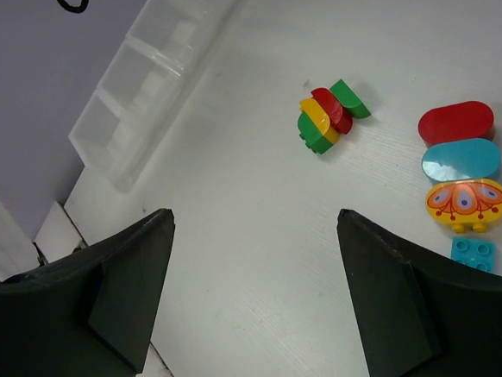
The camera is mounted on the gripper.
I need to line up with the small teal brick. How far sideways?
Maybe 19 cm right.

What forward advance puts the fingertips level with the small teal brick?
5 cm along the approach axis.

